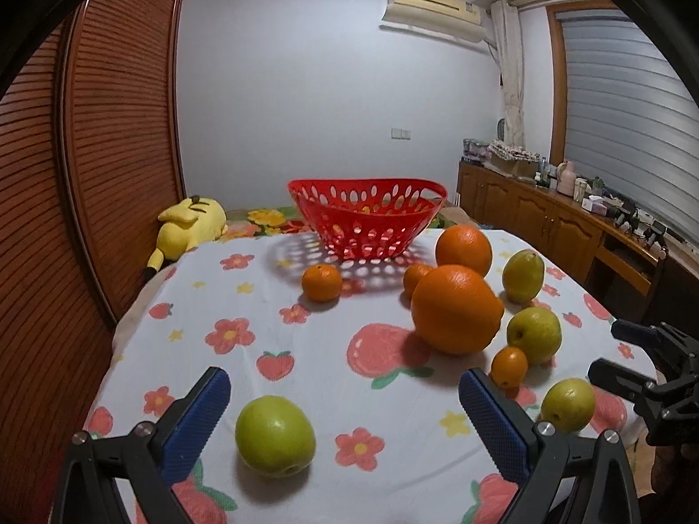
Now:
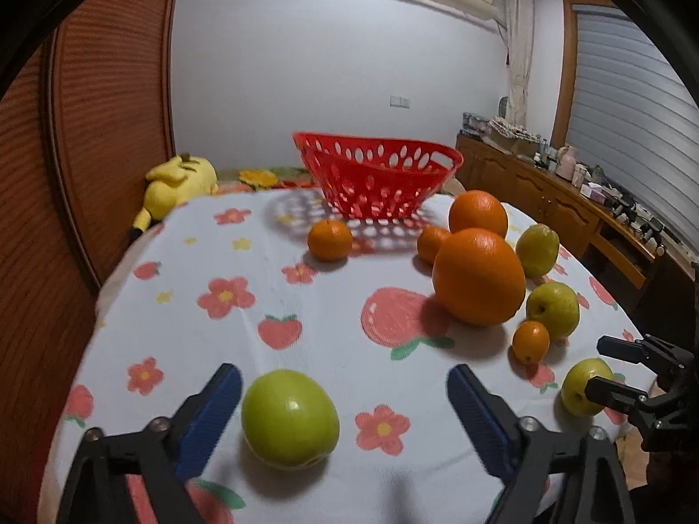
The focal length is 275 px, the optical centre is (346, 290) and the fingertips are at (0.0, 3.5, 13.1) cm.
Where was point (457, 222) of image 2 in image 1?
[442, 258]
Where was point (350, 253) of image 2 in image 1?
[342, 294]
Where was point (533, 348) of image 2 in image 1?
[509, 374]
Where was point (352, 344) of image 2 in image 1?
[337, 376]
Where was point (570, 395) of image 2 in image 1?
[548, 415]
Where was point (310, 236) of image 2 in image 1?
[303, 280]
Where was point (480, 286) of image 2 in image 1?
[450, 319]
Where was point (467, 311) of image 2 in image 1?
[444, 342]
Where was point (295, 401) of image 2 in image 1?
[276, 418]
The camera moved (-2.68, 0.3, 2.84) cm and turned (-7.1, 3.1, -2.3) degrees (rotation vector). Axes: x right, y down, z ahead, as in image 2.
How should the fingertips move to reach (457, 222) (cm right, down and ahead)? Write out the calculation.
Match in image 1: (442, 258)
Lens distortion: too large to triangulate
Estimated depth: about 29.9 cm
Right of the camera: about 13.1 cm
Down from the camera: about -8.0 cm
Offset = (right, down, depth) - fingertips = (13.1, -8.0, 29.9) - (0.0, 3.5, 13.1) = (13.1, -11.5, 16.8) cm
If I closed now, would that point be between the fingertips? no
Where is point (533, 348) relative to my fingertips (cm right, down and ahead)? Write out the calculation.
Match in image 1: (509, 374)
Lens distortion: too large to triangulate
Estimated depth: about 17.8 cm
Right of the camera: about 15.0 cm
Down from the camera: about 4.7 cm
Offset = (right, down, depth) - fingertips = (15.0, 4.7, 17.8) - (0.0, 3.5, 13.1) = (15.0, 1.2, 4.7) cm
If I closed now, would that point be between the fingertips? no
